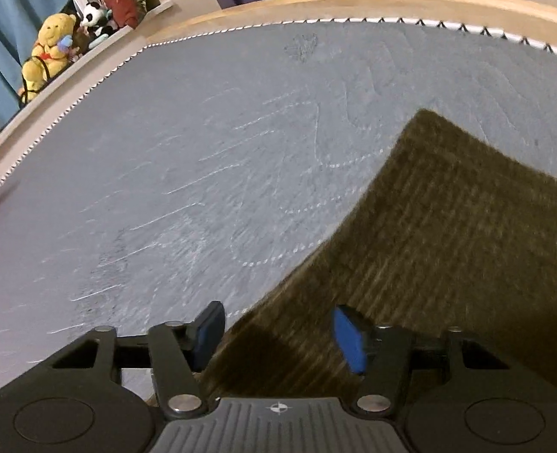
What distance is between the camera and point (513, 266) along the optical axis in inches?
4.59

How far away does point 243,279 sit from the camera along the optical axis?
201 millimetres

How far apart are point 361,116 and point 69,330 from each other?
32.8 cm

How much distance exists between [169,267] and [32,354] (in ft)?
0.658

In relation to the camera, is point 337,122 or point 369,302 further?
point 337,122

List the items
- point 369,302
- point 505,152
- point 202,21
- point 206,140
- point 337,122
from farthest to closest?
point 202,21 → point 206,140 → point 337,122 → point 505,152 → point 369,302

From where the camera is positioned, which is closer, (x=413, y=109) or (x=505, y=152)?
(x=505, y=152)

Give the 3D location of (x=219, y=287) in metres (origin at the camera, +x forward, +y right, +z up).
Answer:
(0.205, -0.039, -0.040)

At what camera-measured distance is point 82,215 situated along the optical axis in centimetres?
36.2

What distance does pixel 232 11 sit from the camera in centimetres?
63.7

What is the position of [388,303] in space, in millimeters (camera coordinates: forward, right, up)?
(131, 48, -34)

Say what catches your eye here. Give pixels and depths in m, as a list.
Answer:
- pants (475, 226): 0.132 m

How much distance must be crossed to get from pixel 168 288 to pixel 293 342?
123mm

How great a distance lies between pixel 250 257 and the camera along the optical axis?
0.210 metres

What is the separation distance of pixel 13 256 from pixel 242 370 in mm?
522

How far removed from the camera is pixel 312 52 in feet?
1.270

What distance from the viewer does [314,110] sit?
0.290 metres

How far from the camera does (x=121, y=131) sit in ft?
1.619
